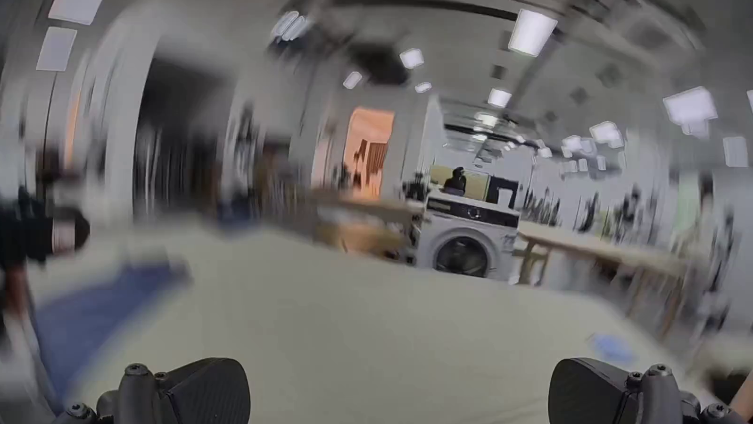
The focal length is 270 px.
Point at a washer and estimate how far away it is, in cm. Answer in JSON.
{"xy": [469, 238], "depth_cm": 161.1}
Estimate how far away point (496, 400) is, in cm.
40.1
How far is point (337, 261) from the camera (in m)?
1.220
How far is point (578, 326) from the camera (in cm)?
61.1
